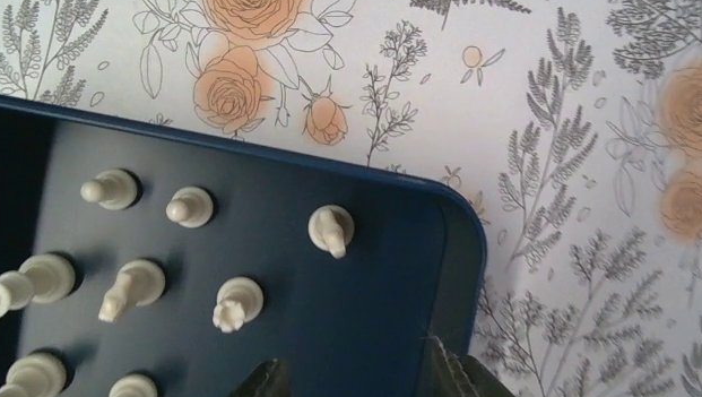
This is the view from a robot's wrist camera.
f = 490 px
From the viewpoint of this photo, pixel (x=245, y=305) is 18 centimetres away.
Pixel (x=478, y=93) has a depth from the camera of 20 centimetres.
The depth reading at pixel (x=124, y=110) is 19 centimetres.
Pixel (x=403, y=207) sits 20 centimetres from the camera.
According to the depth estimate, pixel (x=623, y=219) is 21 centimetres from the camera.
